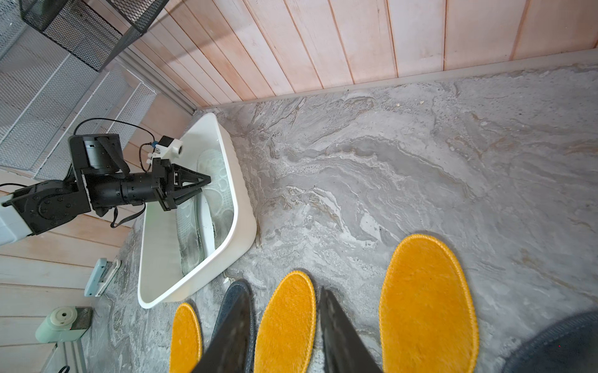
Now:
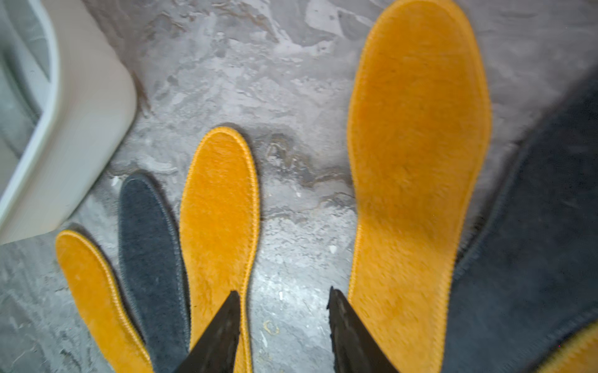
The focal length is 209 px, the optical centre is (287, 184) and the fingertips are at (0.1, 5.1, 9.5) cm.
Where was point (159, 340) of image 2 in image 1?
out of view
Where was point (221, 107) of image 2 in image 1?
[302, 257]
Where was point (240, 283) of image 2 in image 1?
out of view
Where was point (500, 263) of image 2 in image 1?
out of view
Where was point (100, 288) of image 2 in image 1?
[190, 357]
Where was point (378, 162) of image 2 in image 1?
[398, 335]
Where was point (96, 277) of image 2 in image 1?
[191, 347]
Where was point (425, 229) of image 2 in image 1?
out of view
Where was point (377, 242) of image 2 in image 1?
out of view
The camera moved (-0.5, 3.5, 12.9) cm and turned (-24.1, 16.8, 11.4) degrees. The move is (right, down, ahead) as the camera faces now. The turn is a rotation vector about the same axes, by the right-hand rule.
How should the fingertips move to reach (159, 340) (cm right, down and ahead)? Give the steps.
Match in image 1: out of view, so can't triangulate
Depth by eye ≈ 20.6 cm
Right of the camera ≈ -12.6 cm
Down from the camera ≈ 14.5 cm
Offset = (right, down, depth) - fingertips = (-12.6, 14.5, 20.6) - (0.1, 5.1, 9.5) = (-12.7, 9.4, 11.1) cm
Would closing now pinch that exact spot? no
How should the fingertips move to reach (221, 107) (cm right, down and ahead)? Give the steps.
Match in image 1: (302, 257)
Lens distortion: small, but non-square pixels can throw off triangulation
Depth by eye ≈ 18.6 cm
Right of the camera ≈ -5.8 cm
Down from the camera ≈ -6.4 cm
Offset = (right, down, depth) - fingertips = (-5.8, -6.4, 18.6) - (0.1, 5.1, 9.5) = (-5.9, -11.5, 9.1) cm
Would closing now pinch that exact spot? no
